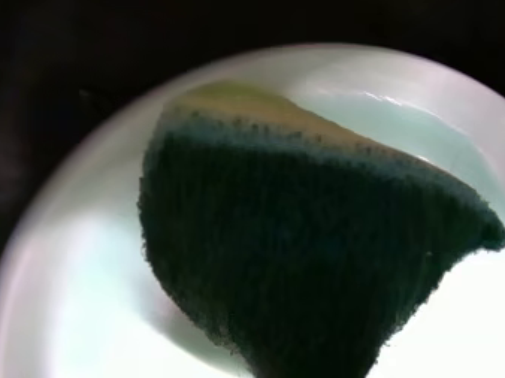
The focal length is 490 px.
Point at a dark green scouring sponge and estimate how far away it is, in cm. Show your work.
Pixel: (311, 229)
Opposite edges: (191, 320), (371, 140)
Size in the image = sqrt((371 - 191)**2 + (320 - 140)**2) = 255 px
Actual size ~ 4.2 cm
Depth = focal length * actual size / size in the image = 490 * 4.2 / 255 = 8.1 cm
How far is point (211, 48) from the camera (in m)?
0.136
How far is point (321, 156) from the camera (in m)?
0.077
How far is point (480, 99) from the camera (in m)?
0.142
